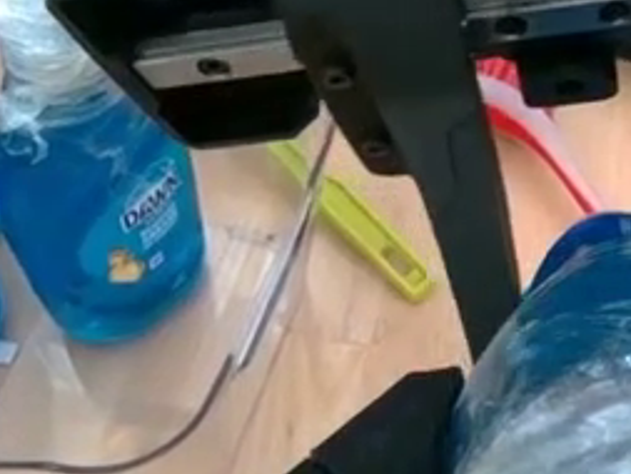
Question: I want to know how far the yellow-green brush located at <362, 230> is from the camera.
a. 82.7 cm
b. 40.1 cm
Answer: b

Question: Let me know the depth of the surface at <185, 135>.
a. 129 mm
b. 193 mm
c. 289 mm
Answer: b

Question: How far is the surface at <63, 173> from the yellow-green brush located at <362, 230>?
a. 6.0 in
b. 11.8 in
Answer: a

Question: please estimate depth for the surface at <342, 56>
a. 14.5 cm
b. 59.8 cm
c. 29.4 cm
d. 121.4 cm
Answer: a

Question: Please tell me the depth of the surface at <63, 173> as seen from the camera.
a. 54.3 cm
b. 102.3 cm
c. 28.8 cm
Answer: c

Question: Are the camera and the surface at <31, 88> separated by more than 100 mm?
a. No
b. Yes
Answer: b

